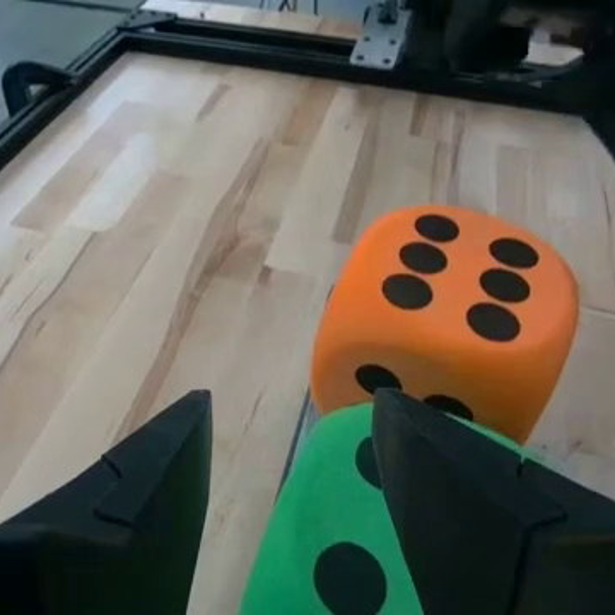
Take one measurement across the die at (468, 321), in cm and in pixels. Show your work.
Actual span ≈ 8.0 cm
Edge pixels: (328, 301), (573, 337)
Apparent span = √((573 - 328)² + (337 - 301)²) = 248 px
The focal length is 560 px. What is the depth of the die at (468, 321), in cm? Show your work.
Depth = focal length × actual span / apparent span = 560 × 8.0 / 248 = 18.1 cm
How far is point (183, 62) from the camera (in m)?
0.67
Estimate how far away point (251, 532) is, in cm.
29.6
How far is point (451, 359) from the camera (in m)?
0.17
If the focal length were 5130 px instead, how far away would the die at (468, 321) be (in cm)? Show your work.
Depth = focal length × actual span / apparent span = 5130 × 8.0 / 248 = 165.5 cm
